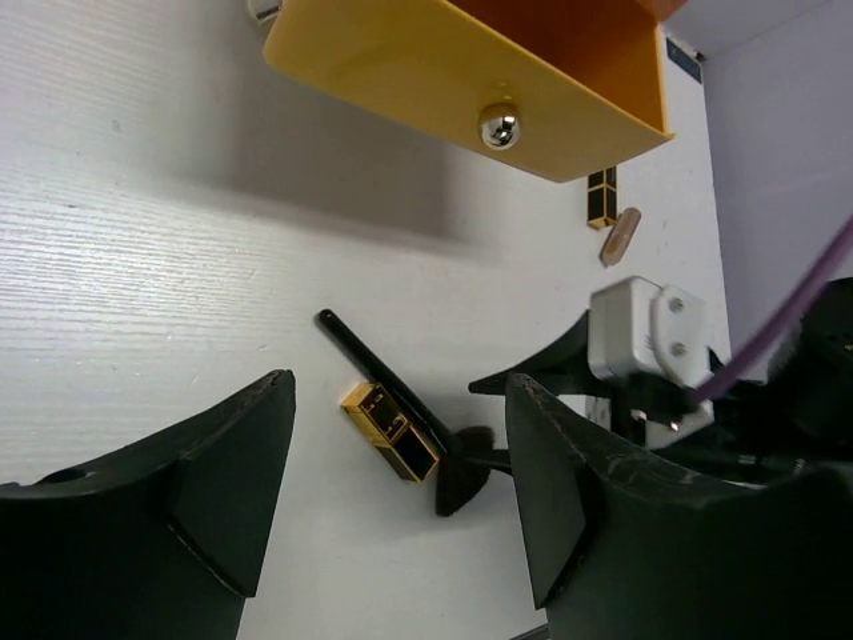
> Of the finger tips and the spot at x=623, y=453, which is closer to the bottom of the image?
The spot at x=623, y=453 is nearer the bottom of the image than the finger tips.
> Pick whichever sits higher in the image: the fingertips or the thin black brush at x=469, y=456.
The fingertips are higher in the image.
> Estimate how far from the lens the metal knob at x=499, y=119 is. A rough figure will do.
I'd estimate 26 centimetres.
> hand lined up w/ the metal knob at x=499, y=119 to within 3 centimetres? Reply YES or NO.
NO
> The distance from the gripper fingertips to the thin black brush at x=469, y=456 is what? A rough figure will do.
About 21 centimetres from the thin black brush at x=469, y=456.
